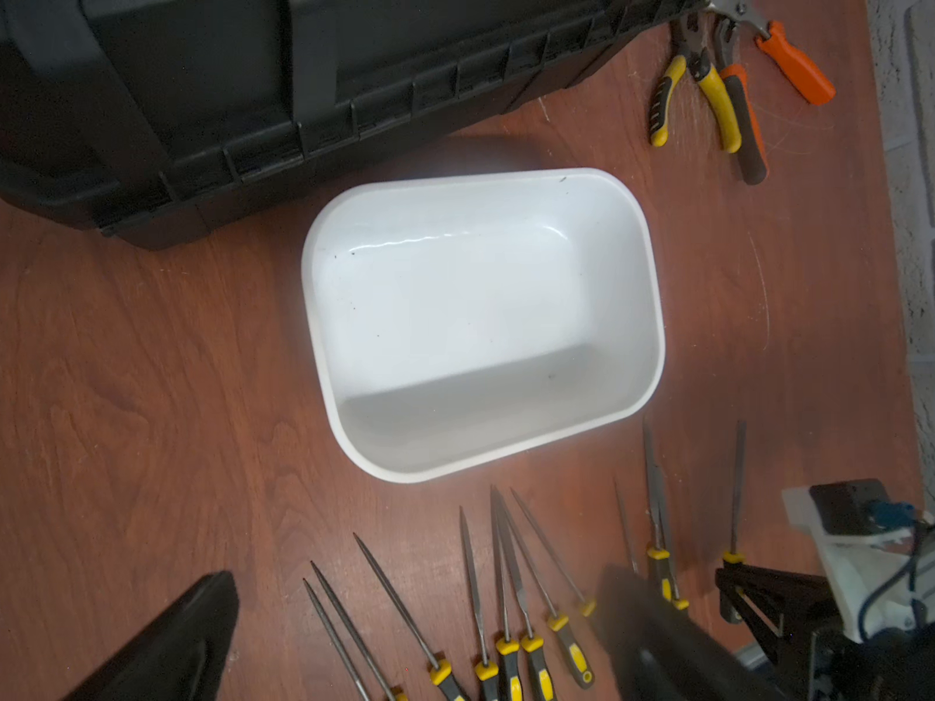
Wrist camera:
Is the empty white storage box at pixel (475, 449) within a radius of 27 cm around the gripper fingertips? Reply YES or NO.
YES.
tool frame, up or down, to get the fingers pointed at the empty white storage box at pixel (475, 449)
Down.
